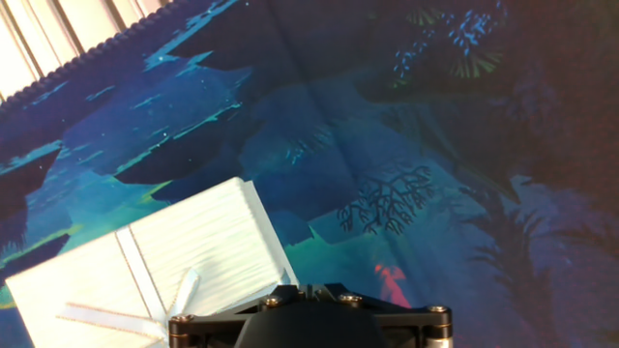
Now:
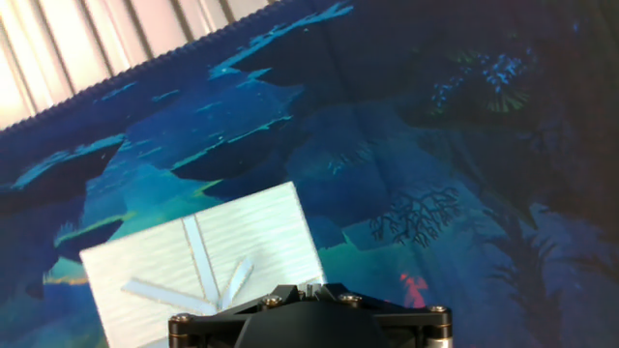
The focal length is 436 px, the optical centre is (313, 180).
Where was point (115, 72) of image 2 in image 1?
[44, 73]
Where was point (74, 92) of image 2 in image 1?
[3, 99]
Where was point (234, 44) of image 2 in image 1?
[169, 29]
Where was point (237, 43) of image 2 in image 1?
[172, 27]
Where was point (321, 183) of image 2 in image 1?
[280, 174]
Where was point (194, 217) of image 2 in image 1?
[129, 229]
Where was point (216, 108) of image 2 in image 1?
[157, 102]
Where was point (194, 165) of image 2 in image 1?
[139, 168]
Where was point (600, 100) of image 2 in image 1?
[579, 54]
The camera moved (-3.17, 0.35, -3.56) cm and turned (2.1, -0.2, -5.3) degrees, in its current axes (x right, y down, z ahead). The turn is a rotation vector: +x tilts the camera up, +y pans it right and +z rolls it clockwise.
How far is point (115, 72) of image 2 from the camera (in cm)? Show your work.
Same point in image 1: (44, 73)
Lens distortion: small
With the camera's turn undone = (44, 73) rotated by (-2.1, 0.2, 5.3) degrees = (59, 66)
Disparity in x = 59 - 115 = -56 px
Pixels from centre = 59 - 313 = -254 px
Depth = (focal length * move right - pixels from centre * move ahead) / disparity = (436 * (-3.17) - (-254) * (-3.56)) / (-56) = (-1382.12 - 904.24) / (-56) = -2286.36 / (-56) = 40.8 cm
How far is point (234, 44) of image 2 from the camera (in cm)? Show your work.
Same point in image 1: (169, 29)
Lens distortion: small
With the camera's turn undone = (169, 29) rotated by (-2.1, 0.2, 5.3) degrees = (186, 34)
Disparity in x = 186 - 234 = -48 px
Pixels from centre = 186 - 313 = -127 px
Depth = (focal length * move right - pixels from centre * move ahead) / disparity = (436 * (-3.17) - (-127) * (-3.56)) / (-48) = (-1382.12 - 452.12) / (-48) = -1834.24 / (-48) = 38.2 cm
